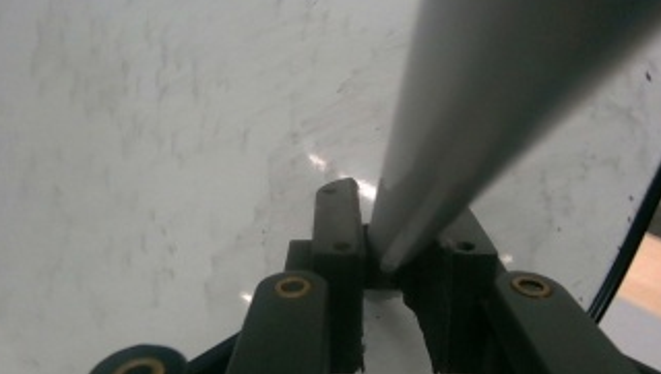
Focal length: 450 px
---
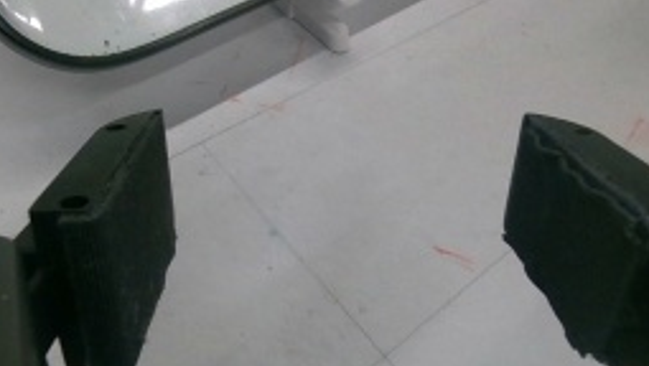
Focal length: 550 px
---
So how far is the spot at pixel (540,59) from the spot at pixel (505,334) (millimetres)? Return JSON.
{"estimate_mm": 131}
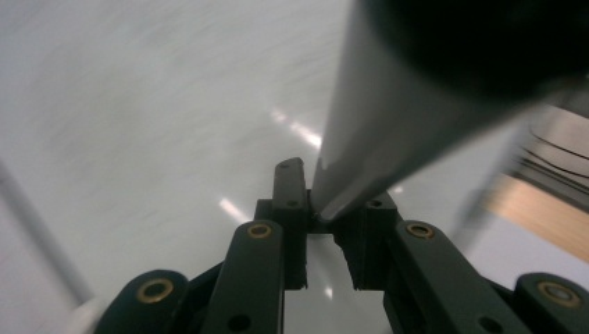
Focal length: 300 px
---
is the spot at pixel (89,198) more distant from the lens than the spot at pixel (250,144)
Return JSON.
{"estimate": true}
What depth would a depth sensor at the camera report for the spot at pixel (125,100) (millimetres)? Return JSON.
{"estimate_mm": 179}
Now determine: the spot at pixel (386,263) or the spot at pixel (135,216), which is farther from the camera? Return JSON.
{"estimate": "spot at pixel (135,216)"}
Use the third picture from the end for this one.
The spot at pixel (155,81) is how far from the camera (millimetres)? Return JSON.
{"estimate_mm": 181}
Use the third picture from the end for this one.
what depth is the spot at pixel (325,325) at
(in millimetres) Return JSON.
{"estimate_mm": 64}
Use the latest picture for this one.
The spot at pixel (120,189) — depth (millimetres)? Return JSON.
{"estimate_mm": 164}
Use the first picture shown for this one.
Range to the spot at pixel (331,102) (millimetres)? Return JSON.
{"estimate_mm": 144}
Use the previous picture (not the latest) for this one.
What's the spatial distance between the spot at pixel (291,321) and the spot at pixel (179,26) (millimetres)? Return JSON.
{"estimate_mm": 98}
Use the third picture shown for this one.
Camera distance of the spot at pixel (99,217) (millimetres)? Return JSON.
{"estimate_mm": 165}
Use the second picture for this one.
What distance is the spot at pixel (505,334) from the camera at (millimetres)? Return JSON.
{"estimate_mm": 164}
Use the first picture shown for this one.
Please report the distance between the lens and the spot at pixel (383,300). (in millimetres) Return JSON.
{"estimate_mm": 100}
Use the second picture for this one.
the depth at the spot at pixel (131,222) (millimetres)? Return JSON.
{"estimate_mm": 86}
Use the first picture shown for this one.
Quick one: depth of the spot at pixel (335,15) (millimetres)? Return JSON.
{"estimate_mm": 154}
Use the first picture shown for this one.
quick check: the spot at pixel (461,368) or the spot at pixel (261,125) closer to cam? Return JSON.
{"estimate": "spot at pixel (461,368)"}
